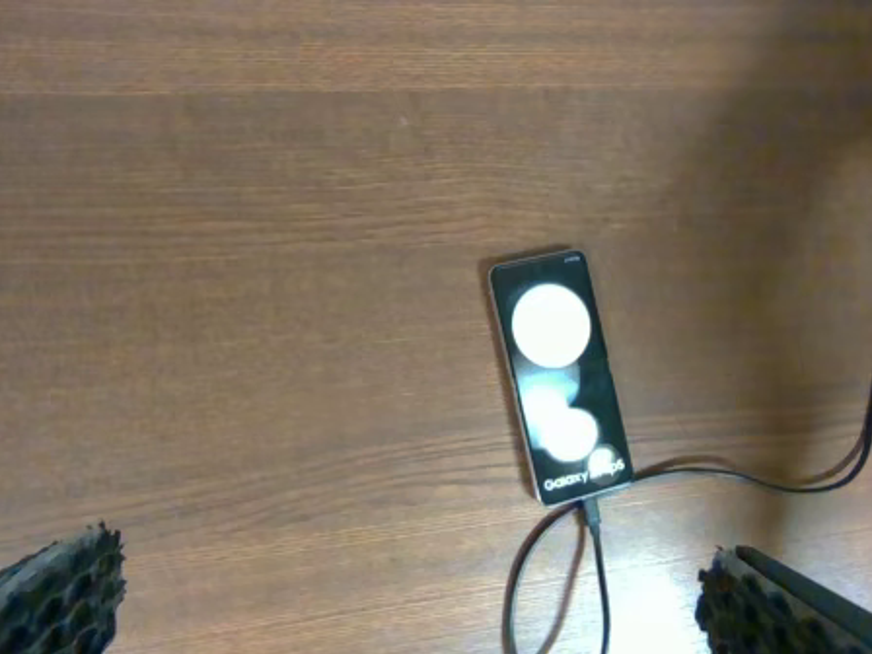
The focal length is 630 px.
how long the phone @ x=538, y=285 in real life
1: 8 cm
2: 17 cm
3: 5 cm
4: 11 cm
2: 17 cm
